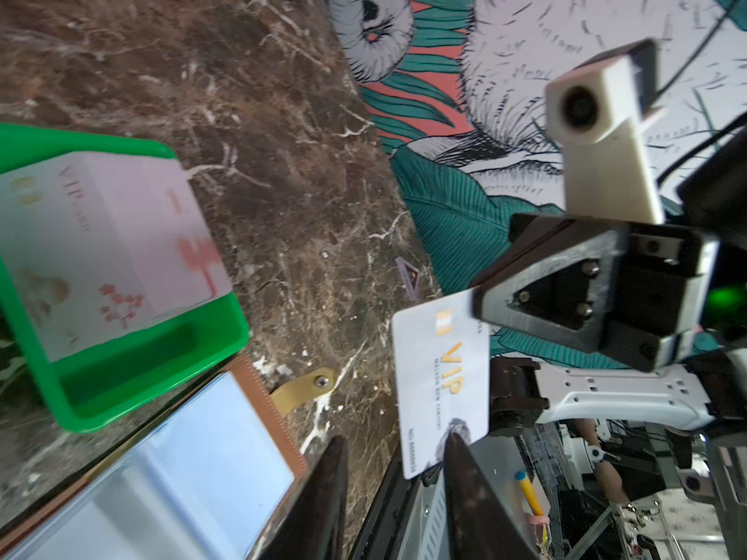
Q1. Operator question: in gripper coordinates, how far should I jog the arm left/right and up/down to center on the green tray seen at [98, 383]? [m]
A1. left: 0.156, down: 0.039

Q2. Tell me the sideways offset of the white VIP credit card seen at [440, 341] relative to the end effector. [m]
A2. right: 0.024

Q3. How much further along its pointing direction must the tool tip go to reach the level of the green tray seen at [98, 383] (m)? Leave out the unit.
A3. 0.066

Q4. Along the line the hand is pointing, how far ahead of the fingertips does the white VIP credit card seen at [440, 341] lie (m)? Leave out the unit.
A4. 0.055

